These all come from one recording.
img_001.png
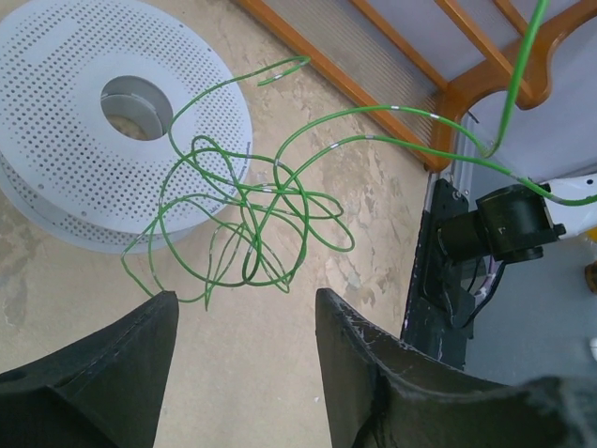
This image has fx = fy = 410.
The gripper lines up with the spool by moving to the left.
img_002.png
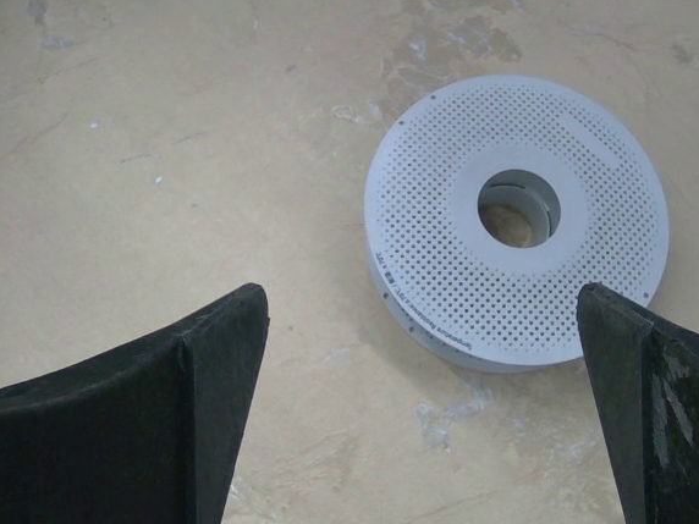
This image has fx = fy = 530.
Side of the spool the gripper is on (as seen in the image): left
